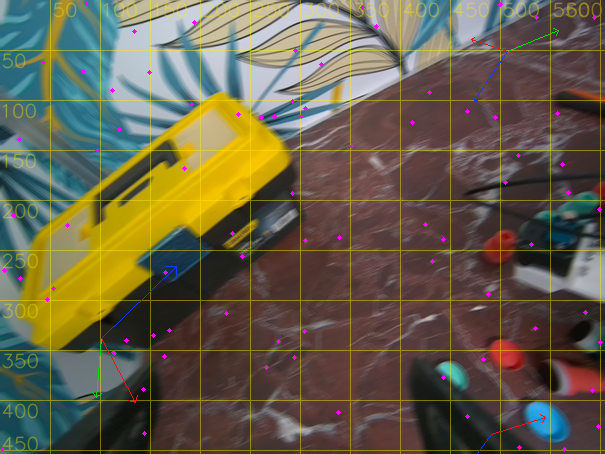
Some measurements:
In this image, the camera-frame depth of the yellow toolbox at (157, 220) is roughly 0.271 m.
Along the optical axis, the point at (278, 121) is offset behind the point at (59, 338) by 0.280 m.
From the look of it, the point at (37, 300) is 0.264 m from the camera.
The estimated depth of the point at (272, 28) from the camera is 0.431 m.
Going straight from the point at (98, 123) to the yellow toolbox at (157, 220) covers 0.334 m.
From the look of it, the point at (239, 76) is 0.466 m from the camera.
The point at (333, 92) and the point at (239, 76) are 0.198 m apart.
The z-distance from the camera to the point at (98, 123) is 0.449 m.
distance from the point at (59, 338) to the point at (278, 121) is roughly 0.489 m
